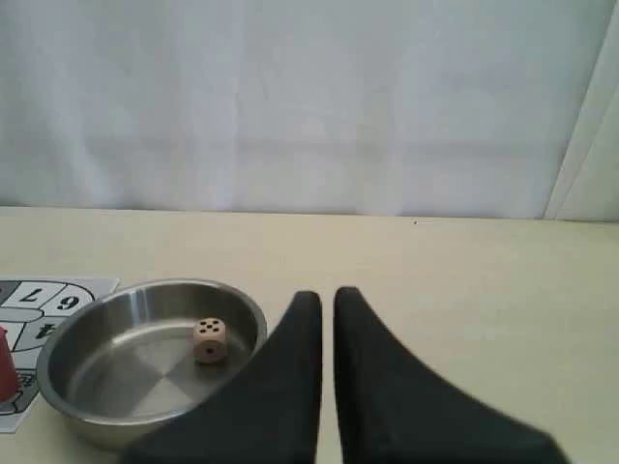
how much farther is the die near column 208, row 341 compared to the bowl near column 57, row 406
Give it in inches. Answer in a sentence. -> The die near column 208, row 341 sits deeper in the scene than the bowl near column 57, row 406, by 3.6 inches.
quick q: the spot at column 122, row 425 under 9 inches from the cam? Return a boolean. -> False
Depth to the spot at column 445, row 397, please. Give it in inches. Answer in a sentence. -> The depth of the spot at column 445, row 397 is 2.6 inches.
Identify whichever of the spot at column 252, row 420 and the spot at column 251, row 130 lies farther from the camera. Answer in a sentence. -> Of the spot at column 252, row 420 and the spot at column 251, row 130, the one with the larger depth is the spot at column 251, row 130.
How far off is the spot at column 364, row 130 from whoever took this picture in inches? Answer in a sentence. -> In this image, the depth of the spot at column 364, row 130 is roughly 26.8 inches.
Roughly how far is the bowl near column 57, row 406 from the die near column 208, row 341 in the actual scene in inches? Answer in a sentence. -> Between the bowl near column 57, row 406 and the die near column 208, row 341, the distance is 4.9 inches.
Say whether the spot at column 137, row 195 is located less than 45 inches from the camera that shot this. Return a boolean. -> True
